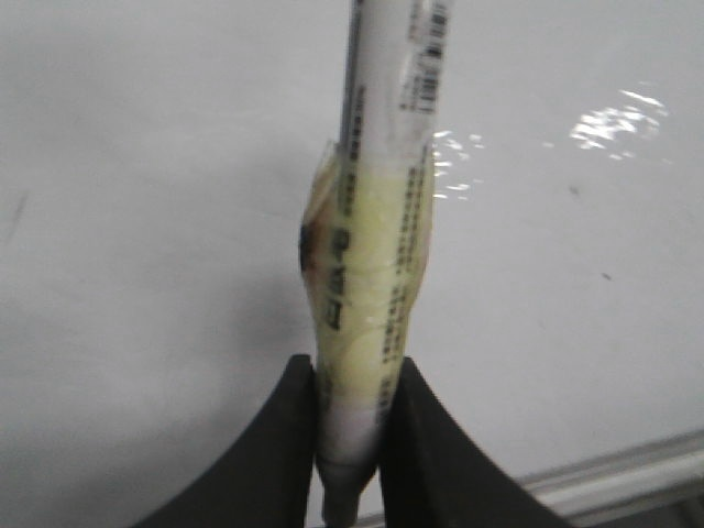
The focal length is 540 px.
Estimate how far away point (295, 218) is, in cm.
17.2
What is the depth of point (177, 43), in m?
0.158
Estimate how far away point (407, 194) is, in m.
0.085
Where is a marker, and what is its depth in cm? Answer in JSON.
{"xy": [365, 231], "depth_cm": 8.6}
